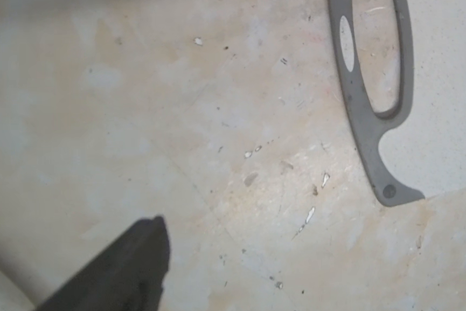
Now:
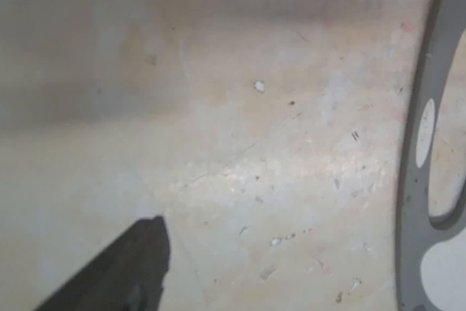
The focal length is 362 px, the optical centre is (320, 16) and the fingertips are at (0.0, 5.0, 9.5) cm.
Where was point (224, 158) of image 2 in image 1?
[189, 98]
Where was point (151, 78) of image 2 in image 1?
[121, 54]
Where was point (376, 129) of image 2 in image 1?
[299, 52]
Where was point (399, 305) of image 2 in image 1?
[372, 187]
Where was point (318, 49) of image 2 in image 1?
[233, 4]
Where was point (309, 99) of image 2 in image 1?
[238, 42]
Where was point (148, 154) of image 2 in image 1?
[135, 106]
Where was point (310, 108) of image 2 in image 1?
[241, 48]
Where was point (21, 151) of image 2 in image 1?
[54, 121]
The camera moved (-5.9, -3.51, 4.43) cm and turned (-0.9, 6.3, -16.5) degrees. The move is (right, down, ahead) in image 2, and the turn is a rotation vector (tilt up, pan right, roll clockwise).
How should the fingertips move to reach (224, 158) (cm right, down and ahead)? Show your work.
Same point in image 1: (189, 98)
Lens distortion: small
Corrected for the turn = (189, 98) rotated by (0.9, -6.3, 16.5) degrees = (124, 48)
Parallax in y = 48 - 158 = -110 px
Pixels from centre = 48 - 16 = 32 px
Depth = (focal length * move down - pixels from centre * move ahead) / parallax = (362 * (-3.51) - 32 * 4.43) / (-110) = (-1270.62 - 141.76) / (-110) = -1412.38 / (-110) = 12.8 cm
Right of the camera ~ -3.4 cm
Down from the camera ~ 4.7 cm
Offset = (right, down, depth) - fingertips = (-3.4, 4.7, 12.8) - (0.0, 5.0, 9.5) = (-3.4, -0.3, 3.3) cm
Is that point where the fingertips would close? no
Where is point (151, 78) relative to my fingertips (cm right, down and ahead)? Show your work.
Same point in image 1: (121, 54)
Lens distortion: small
Corrected for the turn = (121, 54) rotated by (0.9, -6.3, 16.5) degrees = (64, -17)
Parallax in y = -17 - 78 = -95 px
Pixels from centre = -17 - 16 = -33 px
Depth = (focal length * move down - pixels from centre * move ahead) / parallax = (362 * (-3.51) - (-33) * 4.43) / (-95) = (-1270.62 - (-146.19)) / (-95) = -1124.43 / (-95) = 11.8 cm
Right of the camera ~ -5.6 cm
Down from the camera ~ 1.9 cm
Offset = (right, down, depth) - fingertips = (-5.6, 1.9, 11.8) - (0.0, 5.0, 9.5) = (-5.6, -3.1, 2.3) cm
Is that point where the fingertips would close? no
